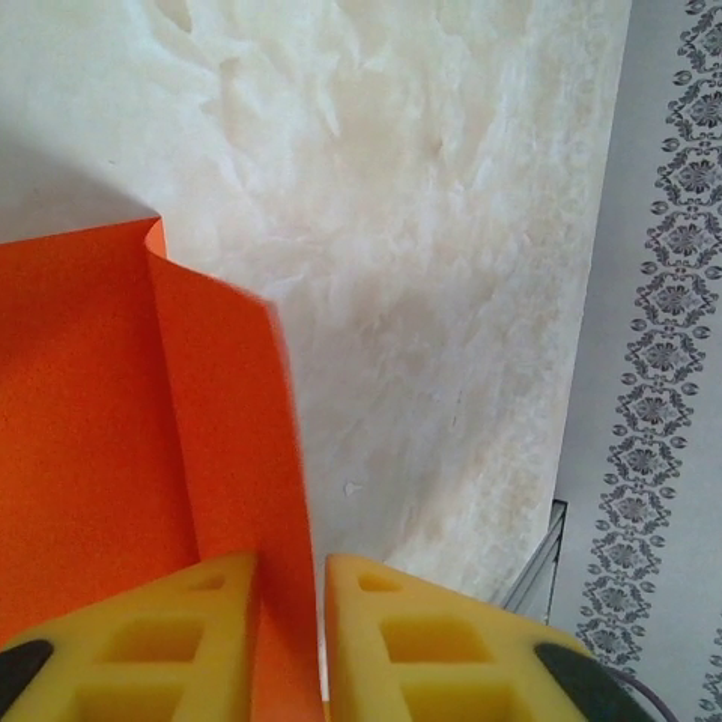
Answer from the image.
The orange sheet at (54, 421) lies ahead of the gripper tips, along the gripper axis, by 4 cm.
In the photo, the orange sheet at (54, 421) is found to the left of the gripper.
